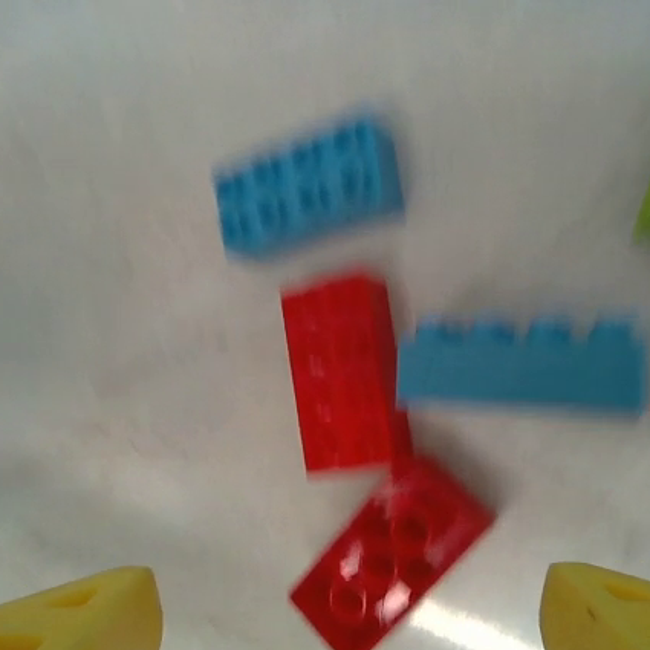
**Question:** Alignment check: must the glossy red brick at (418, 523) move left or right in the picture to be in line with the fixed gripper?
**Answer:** left

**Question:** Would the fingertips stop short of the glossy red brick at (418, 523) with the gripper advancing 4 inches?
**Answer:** No.

